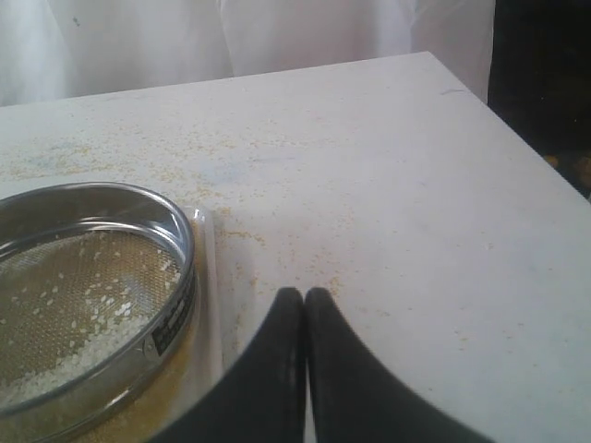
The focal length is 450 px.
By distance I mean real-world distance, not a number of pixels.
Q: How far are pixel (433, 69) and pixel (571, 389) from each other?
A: 47.8 centimeters
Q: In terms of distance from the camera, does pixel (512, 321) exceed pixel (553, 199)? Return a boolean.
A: false
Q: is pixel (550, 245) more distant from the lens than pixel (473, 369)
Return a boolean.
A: true
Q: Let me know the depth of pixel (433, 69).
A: 63.3 centimeters
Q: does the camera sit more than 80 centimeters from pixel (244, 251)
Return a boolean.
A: false
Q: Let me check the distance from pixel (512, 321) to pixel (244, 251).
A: 20.1 centimeters
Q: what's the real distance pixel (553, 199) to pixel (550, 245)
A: 5.9 centimeters
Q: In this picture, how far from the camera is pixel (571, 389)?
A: 25.3 centimeters
